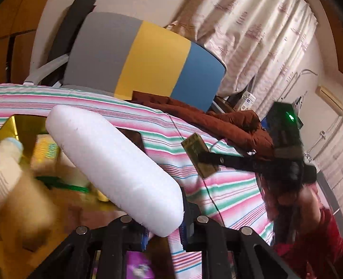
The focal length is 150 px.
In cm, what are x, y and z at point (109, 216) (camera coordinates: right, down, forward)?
(-6.9, 8.6, 13.8)

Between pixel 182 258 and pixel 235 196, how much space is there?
23.3cm

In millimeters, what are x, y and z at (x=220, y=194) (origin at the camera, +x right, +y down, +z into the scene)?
(116, 126, 312)

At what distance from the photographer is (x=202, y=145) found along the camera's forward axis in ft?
0.747

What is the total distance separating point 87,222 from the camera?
0.407ft

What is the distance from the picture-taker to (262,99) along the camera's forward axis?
1412mm

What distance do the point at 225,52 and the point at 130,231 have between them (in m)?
1.345

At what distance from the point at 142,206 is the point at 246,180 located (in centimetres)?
47.4

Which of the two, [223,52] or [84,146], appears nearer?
[84,146]

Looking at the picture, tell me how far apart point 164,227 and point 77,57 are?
97.1cm

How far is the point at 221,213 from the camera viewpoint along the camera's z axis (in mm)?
266

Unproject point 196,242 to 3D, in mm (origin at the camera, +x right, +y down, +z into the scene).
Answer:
(14, 52, 61)

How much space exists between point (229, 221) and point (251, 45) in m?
1.369

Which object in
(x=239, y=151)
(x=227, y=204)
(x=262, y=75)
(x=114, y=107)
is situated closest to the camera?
(x=227, y=204)

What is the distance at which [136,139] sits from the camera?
0.846 ft

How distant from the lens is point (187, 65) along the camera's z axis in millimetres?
916

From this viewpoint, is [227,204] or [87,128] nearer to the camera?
[87,128]

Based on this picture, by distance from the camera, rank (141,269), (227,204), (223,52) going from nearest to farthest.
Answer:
(141,269) < (227,204) < (223,52)

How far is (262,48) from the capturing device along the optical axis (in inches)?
38.26

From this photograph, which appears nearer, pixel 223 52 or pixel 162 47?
pixel 162 47

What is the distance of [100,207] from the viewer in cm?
16.2

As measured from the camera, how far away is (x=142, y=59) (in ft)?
2.614

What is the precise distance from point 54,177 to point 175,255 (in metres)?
0.204
